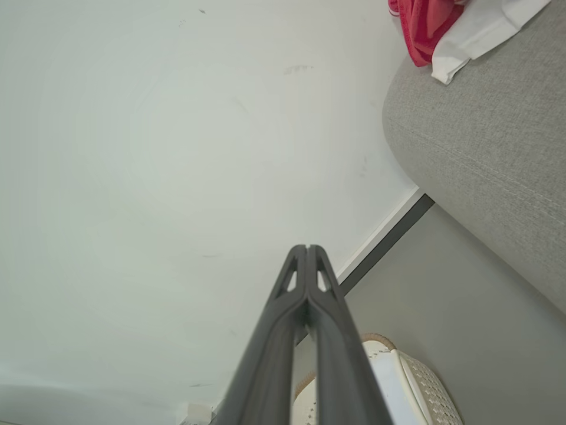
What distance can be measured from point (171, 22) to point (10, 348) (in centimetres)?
88.0

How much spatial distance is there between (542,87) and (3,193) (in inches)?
31.53

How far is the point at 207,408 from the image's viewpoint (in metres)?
0.932

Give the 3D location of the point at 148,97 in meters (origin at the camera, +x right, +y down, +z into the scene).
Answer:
(-0.226, -0.194, 0.516)

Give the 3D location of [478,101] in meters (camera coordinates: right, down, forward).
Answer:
(0.162, -0.094, 0.229)

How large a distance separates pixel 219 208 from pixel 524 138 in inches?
20.79

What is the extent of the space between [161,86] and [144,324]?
1.876 ft

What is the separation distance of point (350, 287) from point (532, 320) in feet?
1.350

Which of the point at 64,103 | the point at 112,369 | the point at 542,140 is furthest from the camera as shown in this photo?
the point at 112,369

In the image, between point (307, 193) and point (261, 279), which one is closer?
point (307, 193)

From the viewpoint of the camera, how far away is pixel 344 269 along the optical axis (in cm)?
71.7

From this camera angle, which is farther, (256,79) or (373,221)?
(373,221)

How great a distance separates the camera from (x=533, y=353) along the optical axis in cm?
35.7

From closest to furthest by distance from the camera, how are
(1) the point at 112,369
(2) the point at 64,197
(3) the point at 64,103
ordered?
(3) the point at 64,103
(2) the point at 64,197
(1) the point at 112,369

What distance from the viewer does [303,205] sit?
0.629 m

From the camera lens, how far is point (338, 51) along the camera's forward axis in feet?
1.654

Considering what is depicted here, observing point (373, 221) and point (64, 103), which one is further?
point (373, 221)

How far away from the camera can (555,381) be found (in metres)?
0.319

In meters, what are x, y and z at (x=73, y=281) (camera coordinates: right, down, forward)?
(-0.475, 0.158, 0.668)

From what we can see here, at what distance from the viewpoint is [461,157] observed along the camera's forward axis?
9.47 inches

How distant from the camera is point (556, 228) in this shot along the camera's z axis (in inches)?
6.25

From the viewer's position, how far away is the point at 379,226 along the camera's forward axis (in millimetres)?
671
